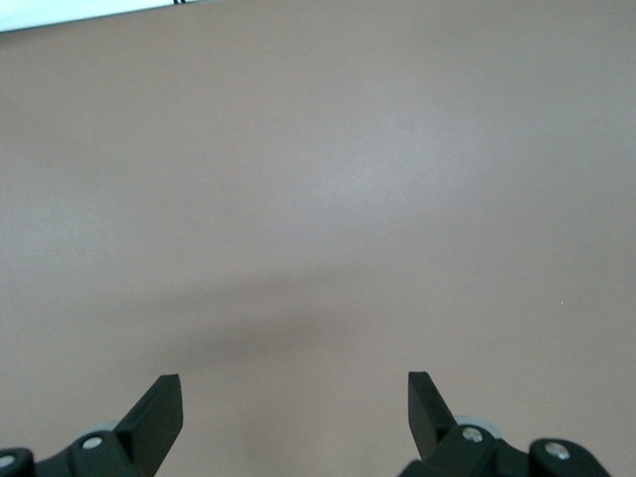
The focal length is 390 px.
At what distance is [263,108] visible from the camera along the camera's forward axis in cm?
62.5

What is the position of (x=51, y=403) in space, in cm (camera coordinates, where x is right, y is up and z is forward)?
(-46.9, -28.6, 66.4)

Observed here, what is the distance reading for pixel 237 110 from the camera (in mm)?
626

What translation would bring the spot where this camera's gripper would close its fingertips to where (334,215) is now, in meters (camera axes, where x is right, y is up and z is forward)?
(0.034, 0.101, 0.470)

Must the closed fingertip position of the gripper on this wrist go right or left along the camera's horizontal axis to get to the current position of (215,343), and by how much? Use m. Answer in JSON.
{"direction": "left", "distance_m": 0.168}

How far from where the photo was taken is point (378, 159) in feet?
2.05

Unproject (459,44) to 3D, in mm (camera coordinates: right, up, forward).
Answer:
(222, 313, 609)

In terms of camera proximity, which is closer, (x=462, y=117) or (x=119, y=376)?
(x=462, y=117)

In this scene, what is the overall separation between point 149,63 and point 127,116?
3.72 inches

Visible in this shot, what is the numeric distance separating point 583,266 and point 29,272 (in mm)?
932

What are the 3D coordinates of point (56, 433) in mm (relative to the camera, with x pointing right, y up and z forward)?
(-463, -339, 667)

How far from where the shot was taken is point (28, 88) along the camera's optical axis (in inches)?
24.81

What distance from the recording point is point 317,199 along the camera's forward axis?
0.63m

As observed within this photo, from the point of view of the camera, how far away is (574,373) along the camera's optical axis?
0.64 meters

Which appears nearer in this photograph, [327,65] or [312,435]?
[327,65]

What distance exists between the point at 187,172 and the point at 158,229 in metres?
0.11

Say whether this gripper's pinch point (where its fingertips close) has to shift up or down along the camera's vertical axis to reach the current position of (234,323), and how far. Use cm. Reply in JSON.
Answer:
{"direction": "down", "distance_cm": 8.1}

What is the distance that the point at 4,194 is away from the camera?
64.2 cm

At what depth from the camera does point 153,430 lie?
12.5cm

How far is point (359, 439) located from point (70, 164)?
677 mm

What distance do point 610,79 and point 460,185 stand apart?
0.29m

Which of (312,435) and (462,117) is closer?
(462,117)

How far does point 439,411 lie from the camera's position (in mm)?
118

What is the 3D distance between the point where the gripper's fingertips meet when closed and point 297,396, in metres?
0.53

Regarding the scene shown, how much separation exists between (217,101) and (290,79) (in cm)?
12.6
